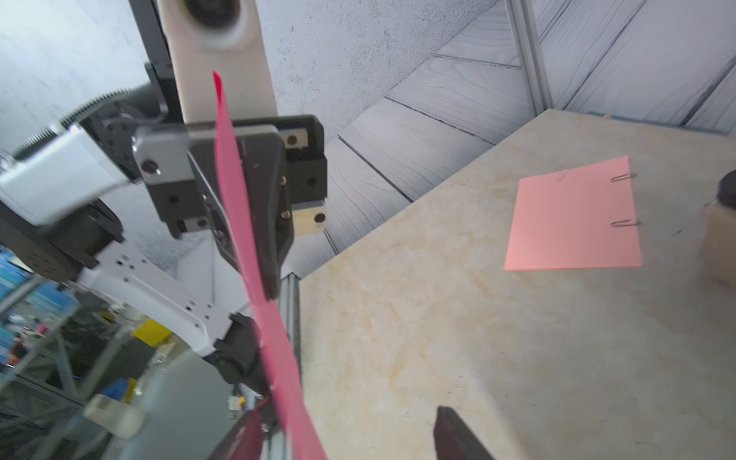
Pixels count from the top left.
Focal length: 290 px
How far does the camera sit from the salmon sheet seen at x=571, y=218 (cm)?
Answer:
43.9 cm
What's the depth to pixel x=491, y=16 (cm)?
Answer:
61.9 cm
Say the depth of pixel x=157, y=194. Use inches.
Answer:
6.0 in
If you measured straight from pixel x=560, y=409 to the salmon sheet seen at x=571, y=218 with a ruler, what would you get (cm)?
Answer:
25.3 cm
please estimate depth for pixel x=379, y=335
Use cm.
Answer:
46.8 cm
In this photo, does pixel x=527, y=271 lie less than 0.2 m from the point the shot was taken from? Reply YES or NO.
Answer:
NO
